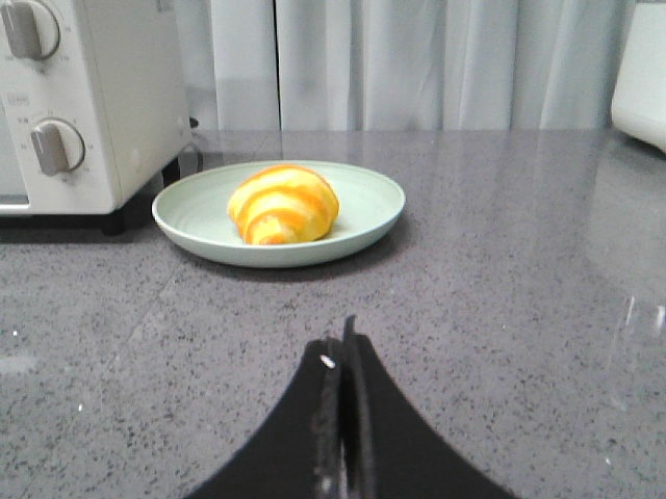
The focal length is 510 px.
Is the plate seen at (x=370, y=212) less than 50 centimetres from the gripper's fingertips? yes
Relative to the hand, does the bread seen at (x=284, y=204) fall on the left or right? left
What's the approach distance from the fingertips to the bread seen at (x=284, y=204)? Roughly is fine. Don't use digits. twenty-four centimetres
